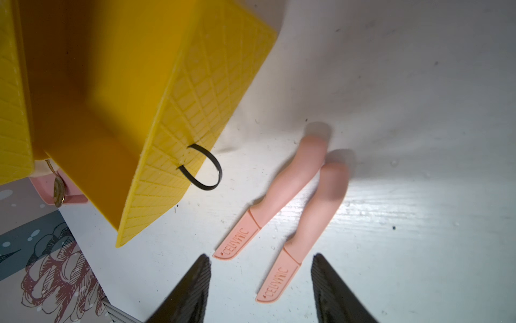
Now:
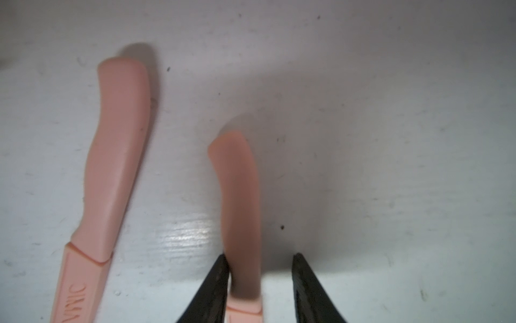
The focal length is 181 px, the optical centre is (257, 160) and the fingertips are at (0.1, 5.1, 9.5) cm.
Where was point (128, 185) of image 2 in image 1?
[293, 195]
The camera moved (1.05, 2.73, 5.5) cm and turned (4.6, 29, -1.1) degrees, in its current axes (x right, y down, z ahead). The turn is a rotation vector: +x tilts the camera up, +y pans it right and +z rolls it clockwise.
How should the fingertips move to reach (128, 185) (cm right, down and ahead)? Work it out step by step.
Match in image 1: (293, 195)
Lens distortion: small
Without the rotation = (293, 195) rotated by (-4.6, -29, 1.1) degrees = (198, 212)
Parallax in x = 198 - 128 = 70 px
Pixels from centre = 198 - 257 = -59 px
Depth = (focal length * move right - pixels from centre * move ahead) / parallax = (181 * 1.05 - (-59) * 5.5) / 70 = (190.05 - (-324.5)) / 70 = 514.55 / 70 = 7.4 cm
Right of the camera = (x - centre x) * depth / focal length = (128 - 257) * 7.4 / 181 = -5.3 cm
Down from the camera = (y - centre y) * depth / focal length = (185 - 160) * 7.4 / 181 = 1.0 cm
From the fingertips = (right, down, depth) - fingertips = (-5.3, 1.0, 7.4) - (0.1, 5.1, 9.5) = (-5.4, -4.1, -2.1) cm
Would closing now pinch that exact spot? no
